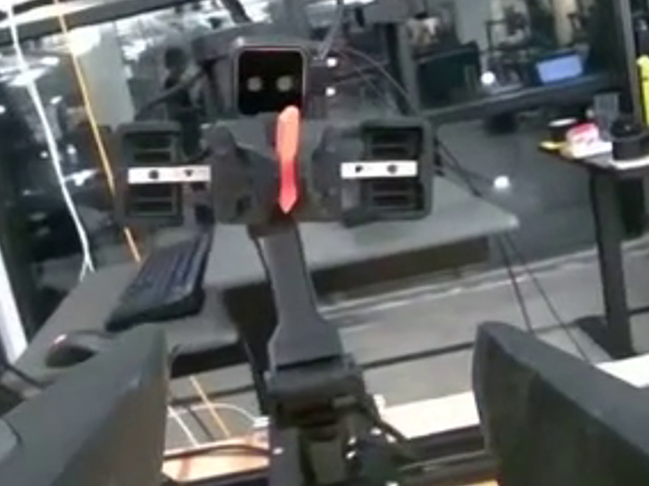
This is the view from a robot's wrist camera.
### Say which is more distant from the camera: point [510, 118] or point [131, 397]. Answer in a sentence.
That's point [510, 118].

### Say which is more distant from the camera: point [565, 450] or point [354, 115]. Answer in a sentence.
That's point [354, 115].

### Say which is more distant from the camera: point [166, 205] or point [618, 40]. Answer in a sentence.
That's point [618, 40].

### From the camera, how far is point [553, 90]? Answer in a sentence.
It's 144.2 in away.

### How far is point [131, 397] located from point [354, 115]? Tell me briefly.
Approximately 15.2 in.

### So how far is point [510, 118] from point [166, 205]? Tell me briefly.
Roughly 134.8 in in a straight line.

